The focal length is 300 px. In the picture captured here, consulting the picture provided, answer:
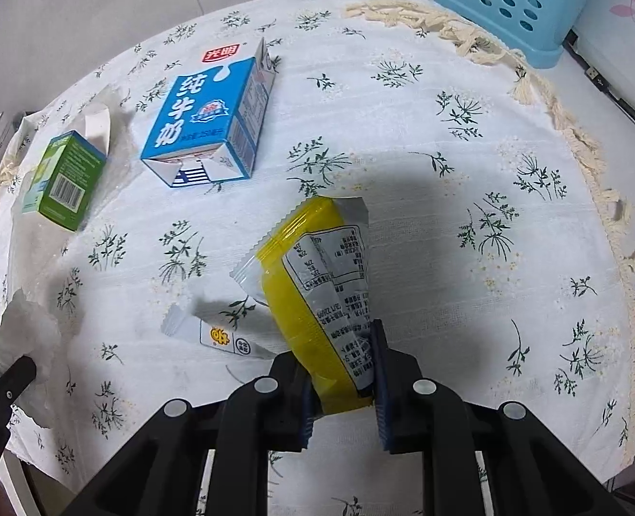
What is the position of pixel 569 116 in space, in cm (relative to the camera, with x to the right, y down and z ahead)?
(20.3, -11.8, 15.5)

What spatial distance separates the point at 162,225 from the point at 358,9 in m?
0.281

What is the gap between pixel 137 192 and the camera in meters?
0.198

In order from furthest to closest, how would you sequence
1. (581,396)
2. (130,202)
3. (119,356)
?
(130,202)
(119,356)
(581,396)

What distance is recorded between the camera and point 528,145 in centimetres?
16.1

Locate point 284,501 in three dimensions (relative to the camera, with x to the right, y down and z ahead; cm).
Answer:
(-2.3, 13.7, 12.5)

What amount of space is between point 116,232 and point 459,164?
0.819ft

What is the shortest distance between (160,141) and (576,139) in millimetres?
301

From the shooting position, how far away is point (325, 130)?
0.185 meters

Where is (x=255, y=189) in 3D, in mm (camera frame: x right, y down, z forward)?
(-40, -43, 180)

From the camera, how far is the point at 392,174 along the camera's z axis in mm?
169

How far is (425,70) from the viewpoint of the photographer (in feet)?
0.631

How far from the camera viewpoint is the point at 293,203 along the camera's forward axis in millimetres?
172

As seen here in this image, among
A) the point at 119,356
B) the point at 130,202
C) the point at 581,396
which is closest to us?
the point at 581,396

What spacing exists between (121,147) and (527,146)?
33.8 centimetres

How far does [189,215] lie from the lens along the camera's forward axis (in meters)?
0.183

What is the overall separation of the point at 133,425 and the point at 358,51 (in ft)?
1.099

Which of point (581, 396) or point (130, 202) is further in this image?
point (130, 202)

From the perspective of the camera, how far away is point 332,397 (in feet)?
0.302

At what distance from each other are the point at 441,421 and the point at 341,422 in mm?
90

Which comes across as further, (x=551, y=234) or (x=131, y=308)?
(x=131, y=308)

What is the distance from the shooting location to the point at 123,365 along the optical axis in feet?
0.529
